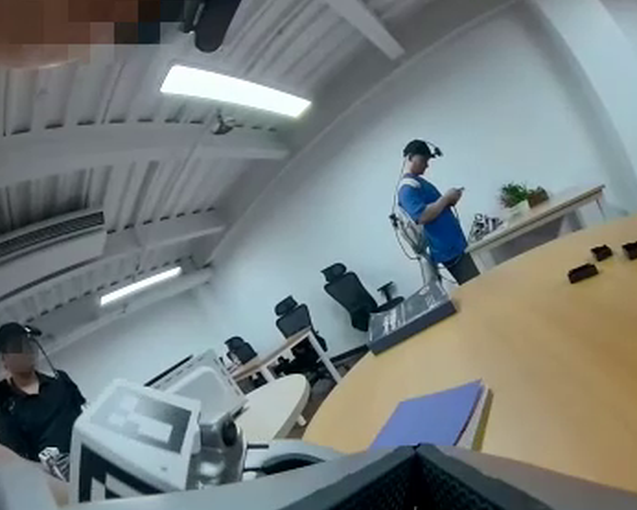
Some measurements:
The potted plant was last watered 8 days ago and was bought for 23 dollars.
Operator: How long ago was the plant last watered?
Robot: 8 days ago
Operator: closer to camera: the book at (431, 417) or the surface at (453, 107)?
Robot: the book at (431, 417)
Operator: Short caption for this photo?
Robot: Two people in a white-walled office
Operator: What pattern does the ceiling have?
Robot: Parallel ridges
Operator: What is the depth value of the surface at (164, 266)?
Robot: 5.17 metres
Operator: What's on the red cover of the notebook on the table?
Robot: The notebook's cover isn't red; it's a plain purple-blue.
